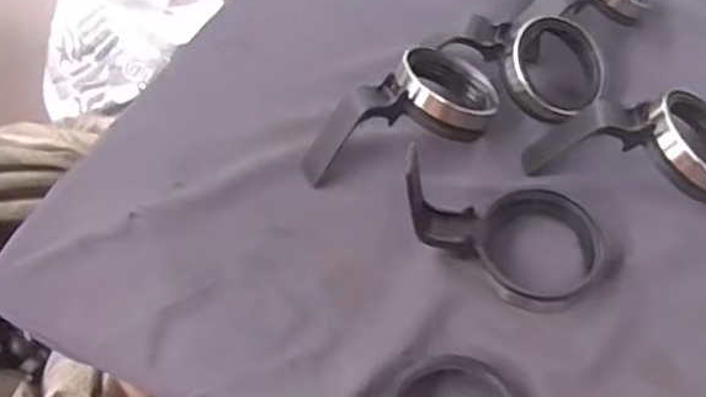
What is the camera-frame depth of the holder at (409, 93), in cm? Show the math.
Edges: (303, 158), (500, 101)
Actual size parallel to the image plane ~ 13.4 cm
Size in the image = sqrt((500 - 303)**2 + (158 - 101)**2) = 205 px
Focal length ~ 720 px
Depth = focal length * actual size / size in the image = 720 * 13.4 / 205 = 47.1 cm
